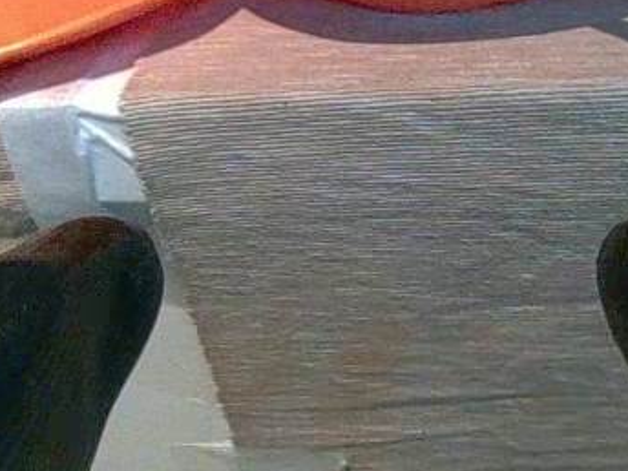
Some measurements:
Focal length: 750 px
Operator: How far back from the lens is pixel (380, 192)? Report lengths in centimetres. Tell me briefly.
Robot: Looking through the camera, pixel (380, 192) is about 21.7 centimetres away.
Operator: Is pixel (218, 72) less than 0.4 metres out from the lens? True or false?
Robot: True.
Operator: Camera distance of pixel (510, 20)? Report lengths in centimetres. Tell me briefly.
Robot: The range from the camera to pixel (510, 20) is 23.1 centimetres.
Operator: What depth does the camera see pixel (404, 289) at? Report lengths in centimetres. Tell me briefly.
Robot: Measured from the camera, pixel (404, 289) is 24.4 centimetres away.
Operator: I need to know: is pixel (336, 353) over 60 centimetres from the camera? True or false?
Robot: False.
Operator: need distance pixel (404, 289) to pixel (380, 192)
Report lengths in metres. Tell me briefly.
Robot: Pixel (404, 289) and pixel (380, 192) are 0.041 metres apart.
